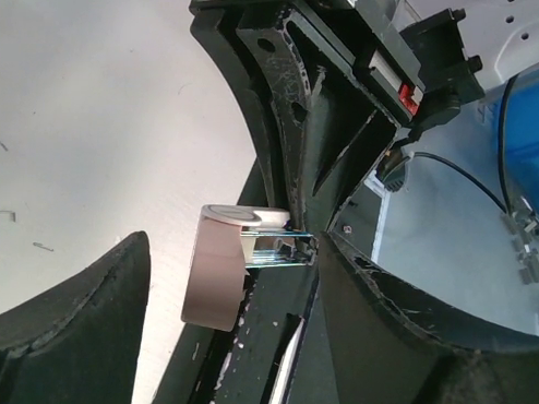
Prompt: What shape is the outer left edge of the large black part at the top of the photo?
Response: A curved arc

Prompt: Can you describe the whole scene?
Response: A close-up view shows worn black mechanical parts over a pale surface with a few tiny dark bits on it. A pinkish-beige piece with thin shiny rods sits near the middle, between two dark gripper fingers that reach in from the bottom. Along the right side there are black cables, a translucent panel and something bright blue.

Prompt: Is the gripper to the left of the point at 1,216 in the image?
Response: no

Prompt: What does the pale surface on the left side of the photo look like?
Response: Plain, whitish and slightly shiny

Prompt: How much farther forward along the gripper's pointing direction is the point at 1,216 than the fingertips?
Response: about 8.2 centimetres

